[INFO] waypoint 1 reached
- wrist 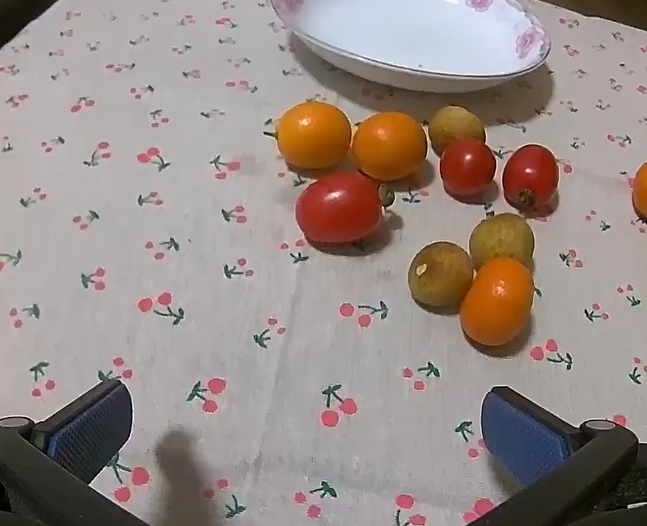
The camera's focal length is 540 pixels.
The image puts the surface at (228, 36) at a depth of 35.1cm.
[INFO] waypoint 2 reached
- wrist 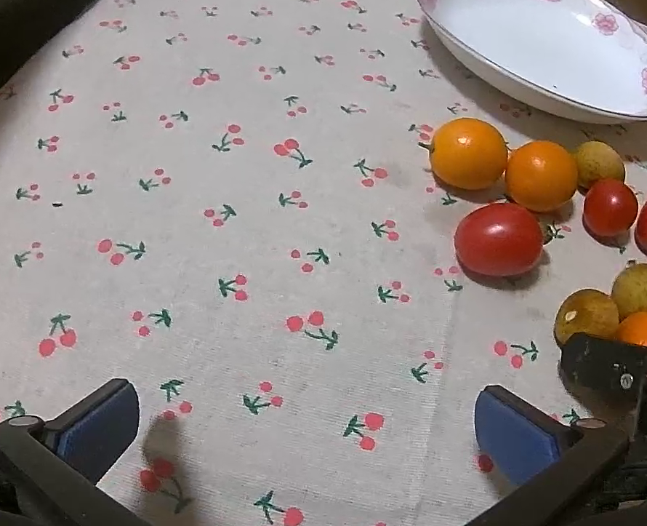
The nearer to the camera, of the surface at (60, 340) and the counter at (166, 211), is the surface at (60, 340).
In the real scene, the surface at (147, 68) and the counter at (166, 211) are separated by 10.2cm, point to point.
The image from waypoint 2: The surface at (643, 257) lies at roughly 24.5cm from the camera.
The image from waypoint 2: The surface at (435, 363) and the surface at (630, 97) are 24.7cm apart.
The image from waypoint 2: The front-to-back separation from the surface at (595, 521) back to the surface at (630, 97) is 24.8cm.
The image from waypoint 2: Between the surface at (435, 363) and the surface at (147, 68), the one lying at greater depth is the surface at (147, 68).
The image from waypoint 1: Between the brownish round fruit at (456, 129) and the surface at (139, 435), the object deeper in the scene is the brownish round fruit at (456, 129).
